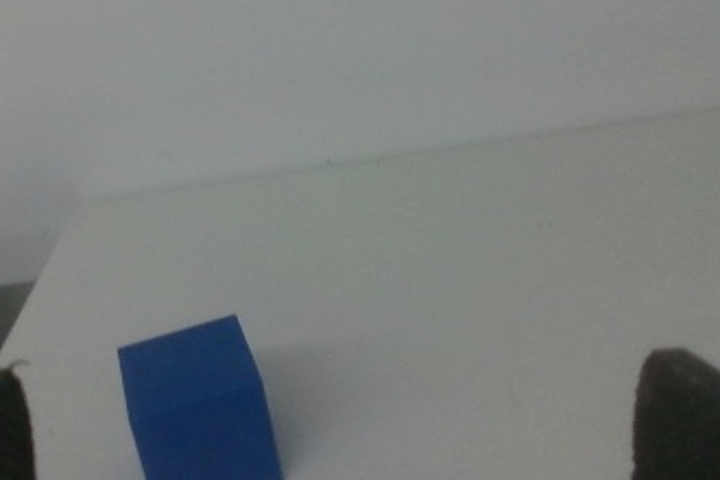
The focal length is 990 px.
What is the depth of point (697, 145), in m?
0.585
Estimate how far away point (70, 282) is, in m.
0.565
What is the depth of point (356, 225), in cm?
56.9
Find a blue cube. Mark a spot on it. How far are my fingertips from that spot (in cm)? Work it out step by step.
Where the fingertips would meet: at (342, 421), depth ~ 11.9 cm
Blue cube: at (197, 415), depth ~ 35.9 cm
Forward = object depth - fingertip depth = 35.9 - 11.9 = 24.0 cm
Right of the fingertips ~ -4.5 cm
Down from the fingertips ~ 5.6 cm
Total distance = sqrt(forward**2 + right**2 + down**2) = sqrt(24.0**2 + (-4.5)**2 + 5.6**2) = 25.1 cm
